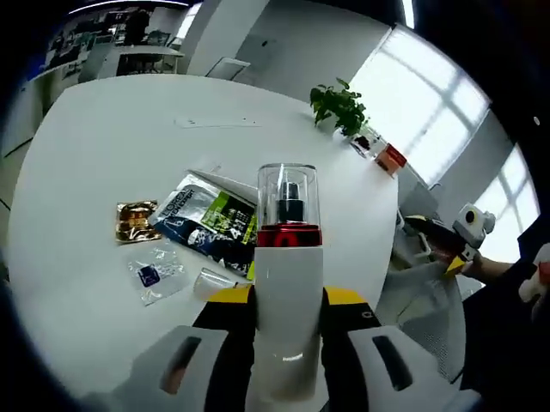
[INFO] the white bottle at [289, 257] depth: 3.6 inches
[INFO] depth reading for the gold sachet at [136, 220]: 7.2 inches
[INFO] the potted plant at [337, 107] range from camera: 33.2 inches
